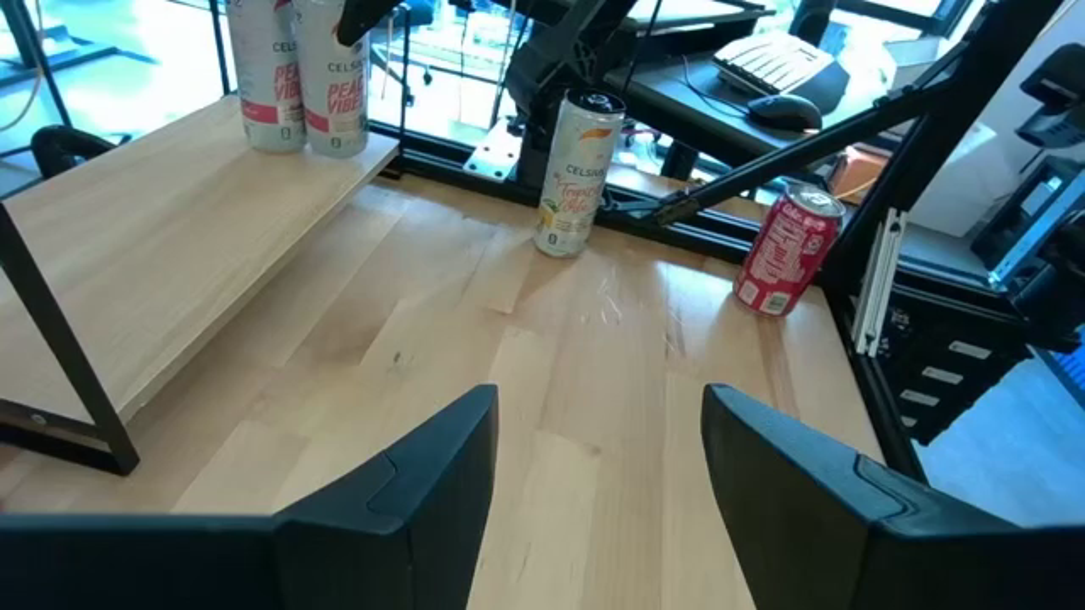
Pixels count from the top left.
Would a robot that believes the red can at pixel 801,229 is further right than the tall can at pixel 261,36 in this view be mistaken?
no
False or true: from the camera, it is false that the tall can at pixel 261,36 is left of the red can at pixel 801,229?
false
